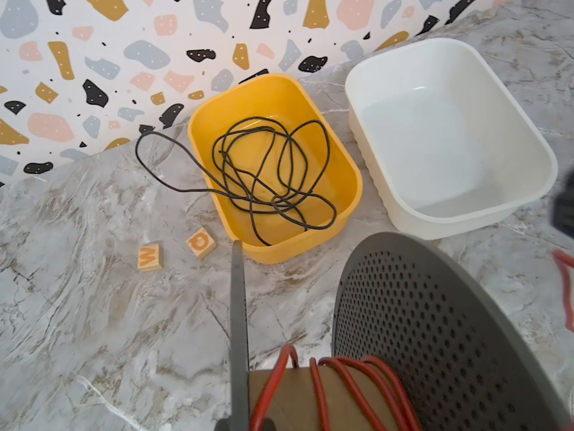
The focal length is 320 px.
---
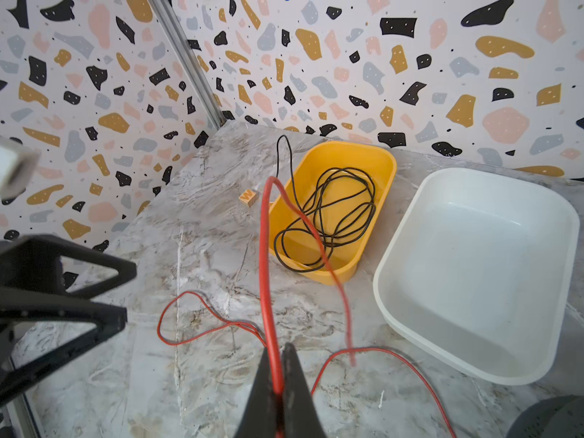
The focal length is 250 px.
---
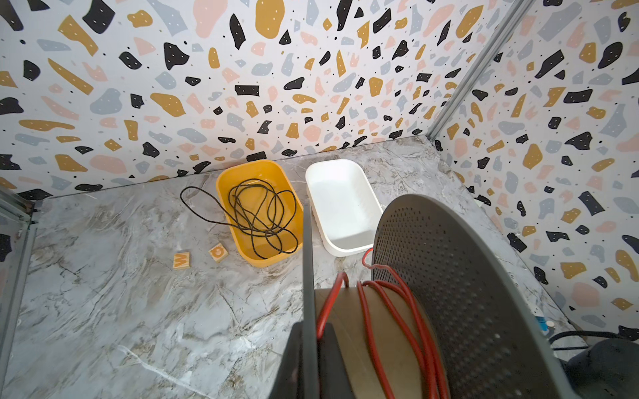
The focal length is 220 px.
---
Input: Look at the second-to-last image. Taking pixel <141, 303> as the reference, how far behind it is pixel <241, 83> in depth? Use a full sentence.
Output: Along the depth axis, pixel <241, 83> lies beyond pixel <141, 303> by 182mm.
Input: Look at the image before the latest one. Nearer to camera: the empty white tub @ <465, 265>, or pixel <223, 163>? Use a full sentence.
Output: Of the empty white tub @ <465, 265> and pixel <223, 163>, the shallower in depth is the empty white tub @ <465, 265>.
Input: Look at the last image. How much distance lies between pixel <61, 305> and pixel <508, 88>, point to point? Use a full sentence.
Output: The 3D distance between pixel <61, 305> and pixel <508, 88> comes to 1145mm.
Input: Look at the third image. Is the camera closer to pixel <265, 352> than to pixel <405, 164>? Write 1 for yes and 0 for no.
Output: 1
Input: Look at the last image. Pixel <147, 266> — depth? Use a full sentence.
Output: Pixel <147, 266> has a depth from the camera of 469mm.
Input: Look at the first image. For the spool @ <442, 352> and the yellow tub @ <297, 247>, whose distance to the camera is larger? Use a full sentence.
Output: Of the spool @ <442, 352> and the yellow tub @ <297, 247>, the one sitting further away is the yellow tub.
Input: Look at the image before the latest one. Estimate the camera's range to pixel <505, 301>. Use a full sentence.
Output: From where the picture was taken, pixel <505, 301> is about 322mm away.
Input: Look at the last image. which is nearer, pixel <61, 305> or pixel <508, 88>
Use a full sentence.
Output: Between pixel <61, 305> and pixel <508, 88>, the one closer to the camera is pixel <61, 305>.
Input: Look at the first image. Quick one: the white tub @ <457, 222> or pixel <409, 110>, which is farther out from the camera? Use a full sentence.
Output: Out of pixel <409, 110> and the white tub @ <457, 222>, the one further from the camera is pixel <409, 110>.
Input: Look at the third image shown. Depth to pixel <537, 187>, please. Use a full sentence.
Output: From where the picture was taken, pixel <537, 187> is about 623mm away.
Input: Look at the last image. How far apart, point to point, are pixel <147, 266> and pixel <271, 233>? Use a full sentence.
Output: The Euclidean distance from pixel <147, 266> to pixel <271, 233> measures 261mm.
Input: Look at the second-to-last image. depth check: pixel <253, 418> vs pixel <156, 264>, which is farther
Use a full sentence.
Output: Of pixel <253, 418> and pixel <156, 264>, the one with the larger depth is pixel <156, 264>.
